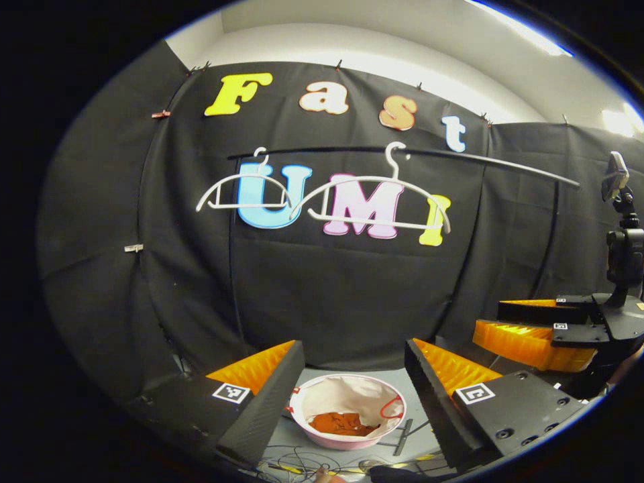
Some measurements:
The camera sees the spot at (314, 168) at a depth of 90.7 centimeters.
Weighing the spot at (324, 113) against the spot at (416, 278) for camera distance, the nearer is the spot at (324, 113).
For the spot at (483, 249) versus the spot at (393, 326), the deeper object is the spot at (393, 326).
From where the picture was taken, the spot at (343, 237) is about 94.7 centimeters away.
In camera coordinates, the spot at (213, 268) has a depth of 94.1 centimeters.
